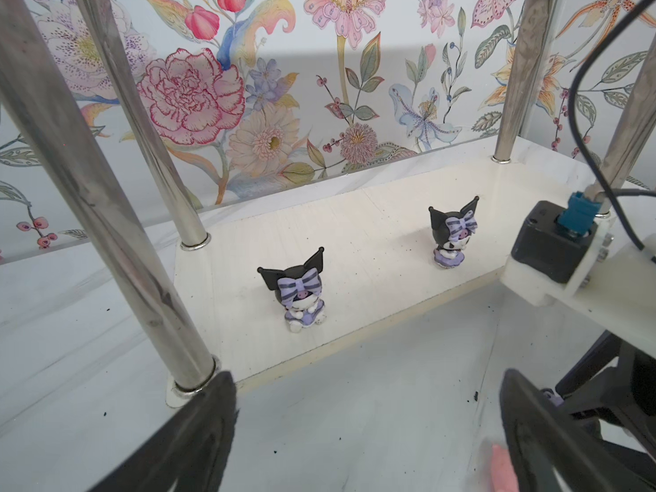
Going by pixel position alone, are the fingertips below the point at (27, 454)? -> no
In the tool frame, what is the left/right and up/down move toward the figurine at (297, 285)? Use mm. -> 50 millimeters left and 54 millimeters down
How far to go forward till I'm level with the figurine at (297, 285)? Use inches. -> approximately 4.6 inches
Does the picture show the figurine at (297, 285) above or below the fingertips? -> above
